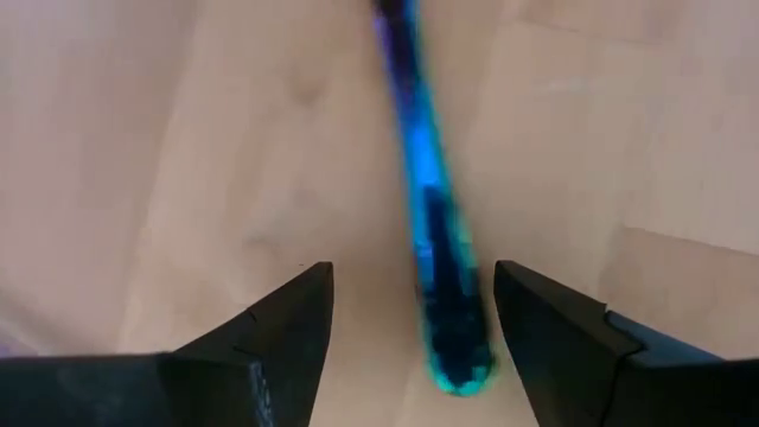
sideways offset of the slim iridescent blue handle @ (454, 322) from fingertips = Right: 11 mm.
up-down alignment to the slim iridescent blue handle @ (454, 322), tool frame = Down: 12 mm.
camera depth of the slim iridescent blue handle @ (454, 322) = 113 mm.
